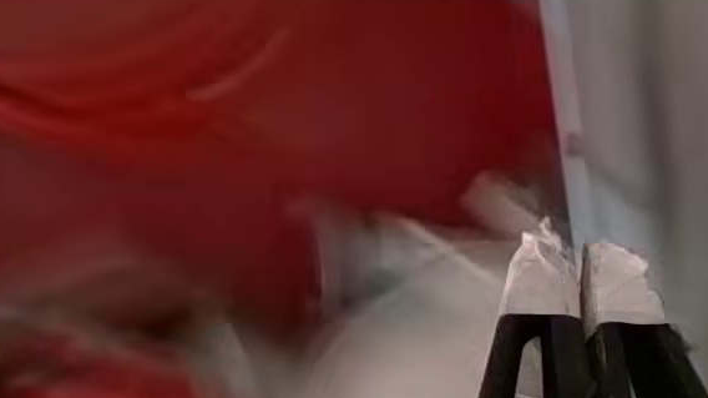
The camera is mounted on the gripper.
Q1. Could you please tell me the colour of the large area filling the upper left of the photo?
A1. It is a deep red.

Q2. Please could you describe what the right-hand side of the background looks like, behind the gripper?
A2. It is a plain, pale grey surface with a lighter strip along its left edge.

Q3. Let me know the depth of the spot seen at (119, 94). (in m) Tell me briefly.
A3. Looks like 0.607 meters.

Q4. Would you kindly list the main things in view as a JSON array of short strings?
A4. ["gripper fingers", "large smooth area", "blurry pale objects", "pale surface on the right"]

